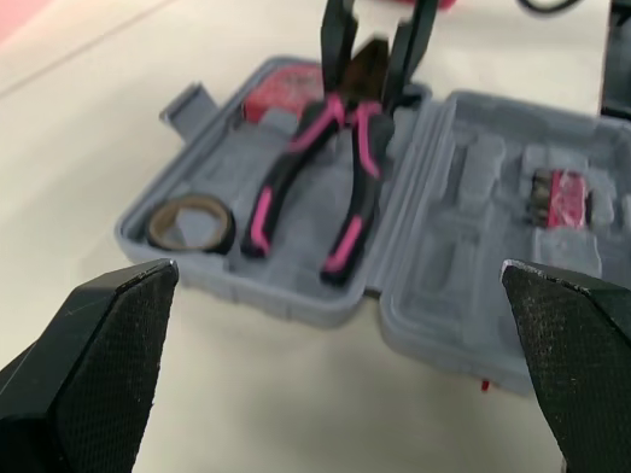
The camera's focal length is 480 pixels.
The distance from the camera to point (600,345) is 72 millimeters.
The distance from the camera to point (86,80) is 355 millimeters.
The distance from the camera to point (147,25) is 424 millimeters.
The distance from the camera to point (91,18) is 431 millimeters.
The distance from the camera to point (433,401) is 184 millimeters.
The distance from the camera to point (164,221) is 236 millimeters.
